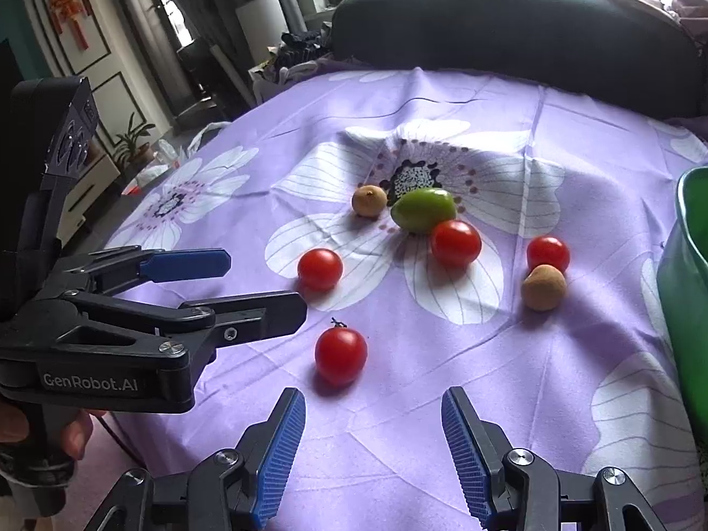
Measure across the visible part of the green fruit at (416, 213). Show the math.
Real size ≈ 4.3 cm
Edges: (397, 224), (451, 194)
Size in pixels = √((451 − 397)² + (224 − 194)²) = 62 px
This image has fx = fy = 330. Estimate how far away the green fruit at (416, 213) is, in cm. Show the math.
Depth = focal length × real size / size in pixels = 330 × 4.3 / 62 = 22.9 cm
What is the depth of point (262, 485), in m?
0.069
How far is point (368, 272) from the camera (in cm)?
21.9
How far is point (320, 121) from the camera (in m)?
0.361
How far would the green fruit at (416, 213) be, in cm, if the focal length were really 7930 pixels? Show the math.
Depth = focal length × real size / size in pixels = 7930 × 4.3 / 62 = 550.0 cm
